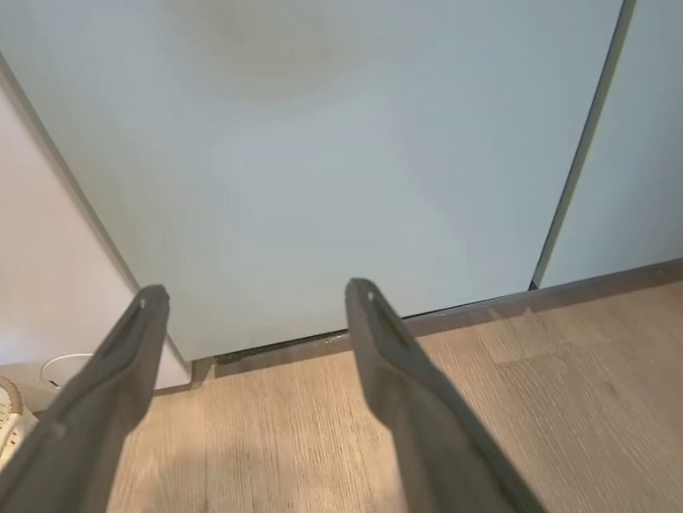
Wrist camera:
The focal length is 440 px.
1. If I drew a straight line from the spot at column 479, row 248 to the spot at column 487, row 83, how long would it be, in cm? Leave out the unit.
18.8
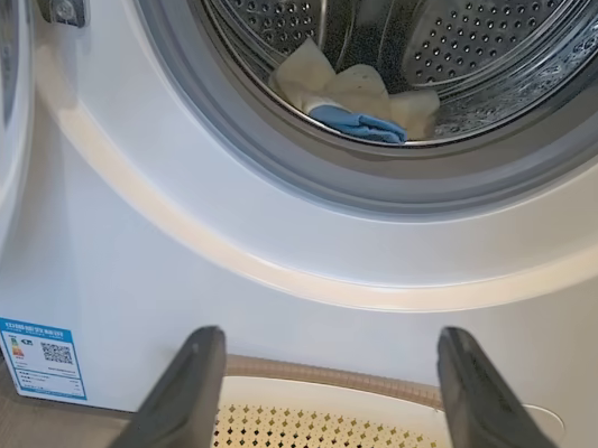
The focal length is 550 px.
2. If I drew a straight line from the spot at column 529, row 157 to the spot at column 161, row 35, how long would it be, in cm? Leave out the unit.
24.4
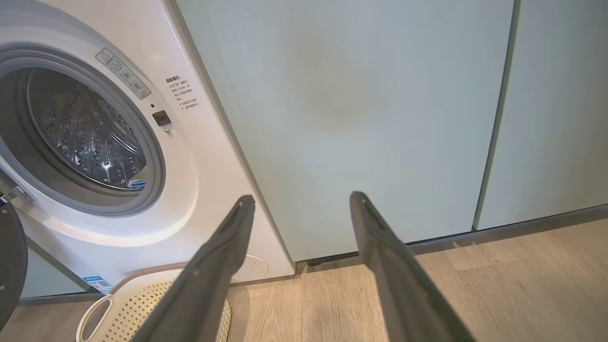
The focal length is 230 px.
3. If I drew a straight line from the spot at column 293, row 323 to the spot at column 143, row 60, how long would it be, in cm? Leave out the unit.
58.4
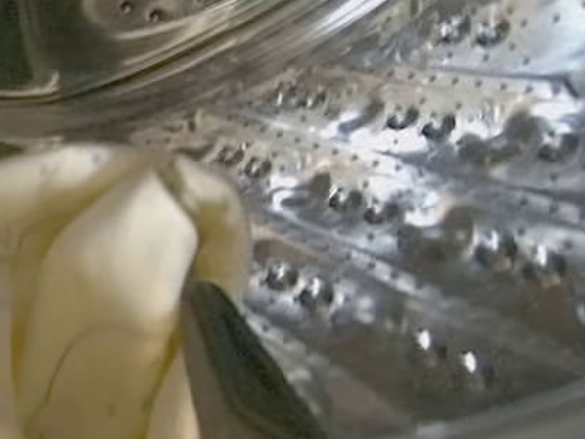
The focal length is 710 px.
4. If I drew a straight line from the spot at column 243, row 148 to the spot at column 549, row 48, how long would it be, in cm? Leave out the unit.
12.4
